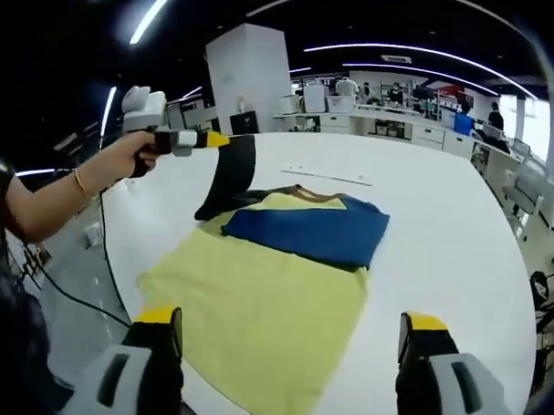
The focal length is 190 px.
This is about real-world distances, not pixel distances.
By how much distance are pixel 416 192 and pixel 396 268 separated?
0.272m

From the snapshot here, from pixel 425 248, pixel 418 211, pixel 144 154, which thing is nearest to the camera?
pixel 144 154

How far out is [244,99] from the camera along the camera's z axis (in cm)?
273.0

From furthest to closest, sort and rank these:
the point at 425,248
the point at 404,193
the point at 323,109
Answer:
1. the point at 323,109
2. the point at 404,193
3. the point at 425,248

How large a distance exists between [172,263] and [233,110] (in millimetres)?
3214

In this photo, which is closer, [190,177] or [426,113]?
[190,177]

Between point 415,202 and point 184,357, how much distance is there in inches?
20.98

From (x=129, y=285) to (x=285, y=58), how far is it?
416.7cm

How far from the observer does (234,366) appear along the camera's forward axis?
161mm

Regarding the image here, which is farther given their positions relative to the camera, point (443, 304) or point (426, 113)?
point (426, 113)

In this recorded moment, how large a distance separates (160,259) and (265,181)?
35.7 cm

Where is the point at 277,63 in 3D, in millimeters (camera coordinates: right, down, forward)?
(-24, -2731, 2892)

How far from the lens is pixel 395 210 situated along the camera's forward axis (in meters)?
0.358

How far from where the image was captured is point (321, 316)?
0.656ft

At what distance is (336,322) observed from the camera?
0.189m

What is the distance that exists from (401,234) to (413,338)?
0.290 m

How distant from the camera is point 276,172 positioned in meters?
0.613

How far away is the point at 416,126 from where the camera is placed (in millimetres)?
1604

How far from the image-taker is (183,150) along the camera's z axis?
9.83 inches

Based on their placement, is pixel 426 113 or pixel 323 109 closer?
pixel 323 109

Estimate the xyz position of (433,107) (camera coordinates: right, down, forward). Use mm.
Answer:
(4068, -2812, 3320)

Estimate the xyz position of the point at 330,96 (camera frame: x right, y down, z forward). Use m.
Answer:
(0.674, -1.468, 2.146)

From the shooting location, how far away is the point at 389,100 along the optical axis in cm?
409.3
